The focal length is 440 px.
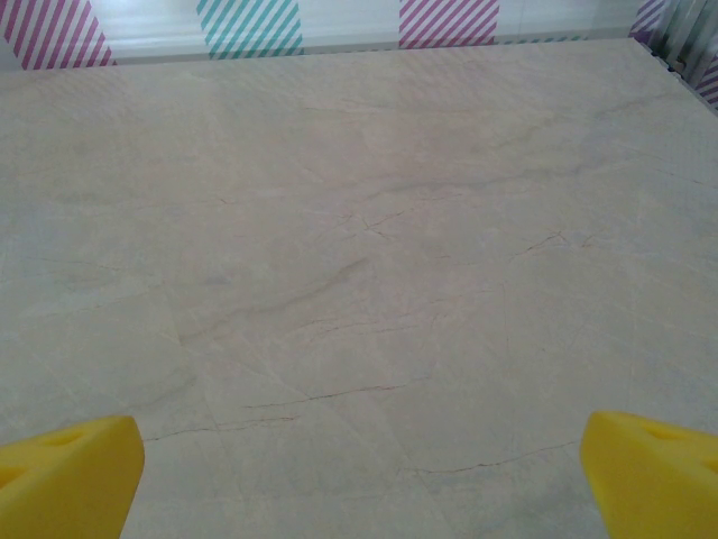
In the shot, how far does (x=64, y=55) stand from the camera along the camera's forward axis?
400 mm

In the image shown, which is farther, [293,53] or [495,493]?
[293,53]

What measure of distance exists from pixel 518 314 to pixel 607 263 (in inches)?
2.29

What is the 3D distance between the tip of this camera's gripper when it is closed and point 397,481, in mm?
74

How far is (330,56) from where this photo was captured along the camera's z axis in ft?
1.250

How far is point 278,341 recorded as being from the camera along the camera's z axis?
194 mm

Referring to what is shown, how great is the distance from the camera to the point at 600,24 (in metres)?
0.402

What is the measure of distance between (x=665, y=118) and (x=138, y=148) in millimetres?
359

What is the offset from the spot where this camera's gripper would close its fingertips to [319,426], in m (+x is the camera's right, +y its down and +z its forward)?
(-0.015, 0.024, 0.075)

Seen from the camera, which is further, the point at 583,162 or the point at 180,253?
the point at 583,162

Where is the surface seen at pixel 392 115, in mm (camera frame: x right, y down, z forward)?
(27, -111, 313)

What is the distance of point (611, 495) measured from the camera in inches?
3.30

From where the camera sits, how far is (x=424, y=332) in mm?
193

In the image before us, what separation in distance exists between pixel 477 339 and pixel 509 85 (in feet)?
0.761

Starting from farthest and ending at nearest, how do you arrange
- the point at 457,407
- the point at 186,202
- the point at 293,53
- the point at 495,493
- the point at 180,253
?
the point at 293,53, the point at 186,202, the point at 180,253, the point at 457,407, the point at 495,493

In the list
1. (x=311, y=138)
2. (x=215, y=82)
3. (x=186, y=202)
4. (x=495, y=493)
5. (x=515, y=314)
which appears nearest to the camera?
(x=495, y=493)

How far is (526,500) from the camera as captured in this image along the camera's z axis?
148mm

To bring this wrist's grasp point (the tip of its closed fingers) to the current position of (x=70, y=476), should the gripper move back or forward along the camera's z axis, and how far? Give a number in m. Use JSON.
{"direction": "back", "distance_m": 0.021}

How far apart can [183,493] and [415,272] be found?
135 millimetres

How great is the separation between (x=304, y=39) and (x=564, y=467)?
1.279ft

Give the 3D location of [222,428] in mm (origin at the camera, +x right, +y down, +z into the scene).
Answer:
(-50, 60, 169)

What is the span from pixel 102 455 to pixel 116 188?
0.758 feet

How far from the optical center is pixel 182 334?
0.649 feet

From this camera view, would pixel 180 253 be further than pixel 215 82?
No

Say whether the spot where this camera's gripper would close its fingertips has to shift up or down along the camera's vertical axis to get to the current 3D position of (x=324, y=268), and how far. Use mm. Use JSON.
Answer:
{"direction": "up", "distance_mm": 36}

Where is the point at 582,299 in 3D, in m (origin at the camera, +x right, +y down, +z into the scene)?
(0.105, 0.013, 0.202)

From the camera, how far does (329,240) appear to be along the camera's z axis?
9.15 inches
